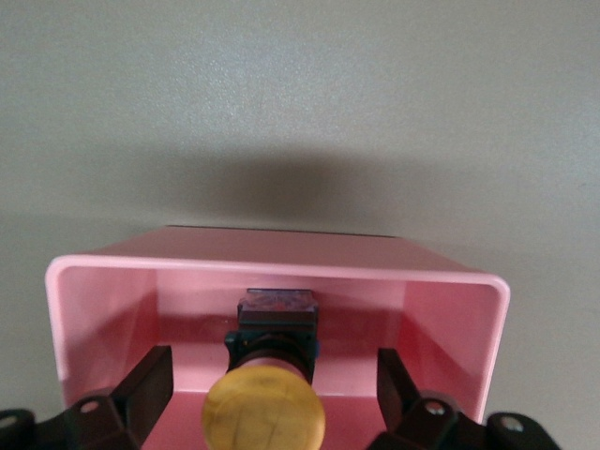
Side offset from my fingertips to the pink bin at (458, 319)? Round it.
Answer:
Right 7 cm.
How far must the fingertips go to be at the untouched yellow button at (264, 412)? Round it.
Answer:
6 cm.
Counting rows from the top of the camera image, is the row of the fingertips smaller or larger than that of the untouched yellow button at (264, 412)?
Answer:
Smaller.
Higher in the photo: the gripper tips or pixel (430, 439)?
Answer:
The gripper tips.
